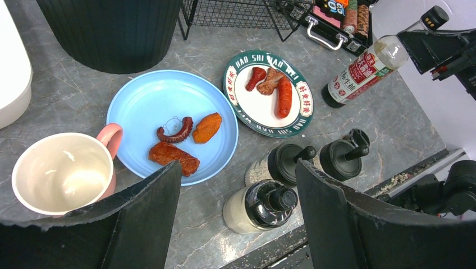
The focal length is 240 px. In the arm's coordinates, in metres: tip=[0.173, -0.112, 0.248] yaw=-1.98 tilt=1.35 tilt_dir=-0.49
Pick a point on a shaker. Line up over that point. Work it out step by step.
Shaker: pixel (258, 207)
Going straight down, the gripper lands at: (182, 216)
Offset right in the picture ≈ 0.073 m
Offset up in the picture ≈ 0.000 m
Picture right, in the arm's axes = (cos(yaw), sin(yaw)) = (cos(-1.98), sin(-1.98)) = (-0.398, -0.917)
Picture up, in the arm's axes = (-sin(yaw), cos(yaw)) = (0.917, -0.398)
Move = offset right * picture right + offset up * picture up = 0.073 * (-0.398, -0.917) + 0.000 * (0.917, -0.398) = (-0.029, -0.067) m
New position = tip + move = (0.173, -0.112) + (-0.029, -0.067) = (0.144, -0.179) m
Length of the move = sqrt((-0.029)^2 + (-0.067)^2) = 0.073 m
Lined up to begin with (within 0.02 m)? 0.073 >= 0.02, so no
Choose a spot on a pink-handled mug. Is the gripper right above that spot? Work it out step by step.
Pink-handled mug: pixel (63, 175)
Going straight down, the gripper lands at: (182, 216)
Offset right in the picture ≈ -0.150 m
Offset up in the picture ≈ 0.037 m
Picture right, in the arm's axes = (cos(yaw), sin(yaw)) = (cos(-1.98), sin(-1.98)) = (-0.398, -0.917)
Picture up, in the arm's axes = (-sin(yaw), cos(yaw)) = (0.917, -0.398)
Move = offset right * picture right + offset up * picture up = -0.150 * (-0.398, -0.917) + 0.037 * (0.917, -0.398) = (0.094, 0.123) m
New position = tip + move = (0.173, -0.112) + (0.094, 0.123) = (0.267, 0.011) m
Length of the move = sqrt(0.094^2 + 0.123^2) = 0.155 m
Lined up (within 0.02 m)? 0.155 >= 0.02, so no
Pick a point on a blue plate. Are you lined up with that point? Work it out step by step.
Blue plate: pixel (165, 95)
Going straight down, the gripper lands at: (182, 216)
Offset right in the picture ≈ -0.049 m
Offset up in the picture ≈ 0.193 m
Picture right, in the arm's axes = (cos(yaw), sin(yaw)) = (cos(-1.98), sin(-1.98)) = (-0.398, -0.917)
Picture up, in the arm's axes = (-sin(yaw), cos(yaw)) = (0.917, -0.398)
Move = offset right * picture right + offset up * picture up = -0.049 * (-0.398, -0.917) + 0.193 * (0.917, -0.398) = (0.196, -0.032) m
New position = tip + move = (0.173, -0.112) + (0.196, -0.032) = (0.369, -0.144) m
Length of the move = sqrt(0.196^2 + (-0.032)^2) = 0.199 m
Lined up (within 0.02 m)? 0.199 >= 0.02, so no
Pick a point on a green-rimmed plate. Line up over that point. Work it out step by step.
Green-rimmed plate: pixel (255, 105)
Going straight down, the gripper lands at: (182, 216)
Offset right in the picture ≈ 0.117 m
Offset up in the picture ≈ 0.213 m
Picture right, in the arm's axes = (cos(yaw), sin(yaw)) = (cos(-1.98), sin(-1.98)) = (-0.398, -0.917)
Picture up, in the arm's axes = (-sin(yaw), cos(yaw)) = (0.917, -0.398)
Move = offset right * picture right + offset up * picture up = 0.117 * (-0.398, -0.917) + 0.213 * (0.917, -0.398) = (0.149, -0.192) m
New position = tip + move = (0.173, -0.112) + (0.149, -0.192) = (0.322, -0.304) m
Length of the move = sqrt(0.149^2 + (-0.192)^2) = 0.243 m
Lined up to begin with (within 0.02 m)? 0.243 >= 0.02, so no
